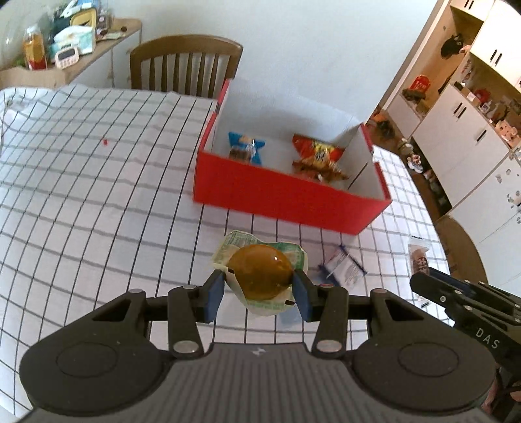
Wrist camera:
Going from the white black-grid cloth seen at (100, 218) to the red box seen at (248, 109), what are the camera-frame left/right, up/down and forward/back distances? Use inches.
=> Right by 8.3 inches, up by 8.2 inches, forward by 5.3 inches
To reach the white black-grid cloth seen at (100, 218), which way would the round pastry need to slide across the image, right or left?
=> Left
Judging by the image, which way, down or up, should the round pastry go to reach the red box seen at (248, 109)?
=> Up
The round pastry is the target. Does the white black-grid cloth seen at (100, 218) need to go farther from the camera or closer to it to reach it? Answer with one word.
=> Closer
Hey, can you tell me if the round pastry is narrower than 0.6 inches? Reply YES or NO.
=> NO
